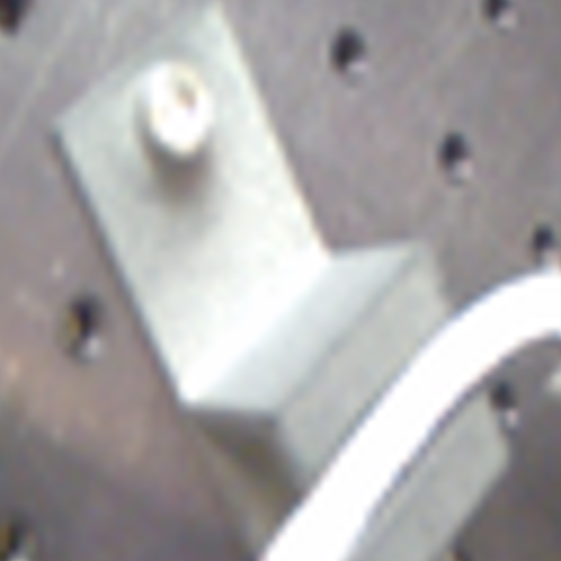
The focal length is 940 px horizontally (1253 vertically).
Operator: quick check: the spot at pixel (333, 520) or the spot at pixel (120, 449) closer to cam? Answer in a sentence.
Robot: The spot at pixel (333, 520) sits closer.
Operator: Give me the range from the camera to the spot at pixel (405, 173). I need it in m. Answer in a sentence.
Robot: It's roughly 0.157 m from the lens.
Operator: Can you tell how far the spot at pixel (351, 173) is from the camera (m)? Answer in a sentence.
Robot: Its depth is about 0.151 m.
